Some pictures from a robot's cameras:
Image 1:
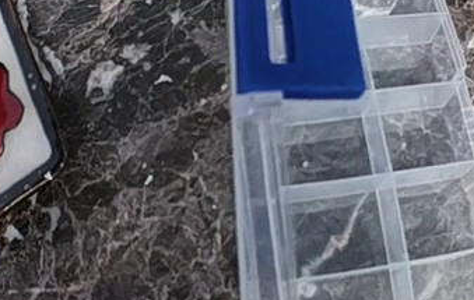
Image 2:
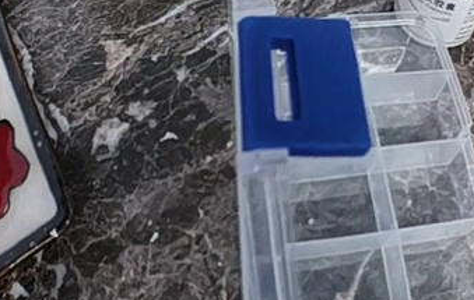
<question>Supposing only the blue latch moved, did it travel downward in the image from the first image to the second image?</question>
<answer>yes</answer>
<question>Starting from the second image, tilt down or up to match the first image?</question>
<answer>down</answer>
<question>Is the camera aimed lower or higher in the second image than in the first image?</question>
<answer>higher</answer>
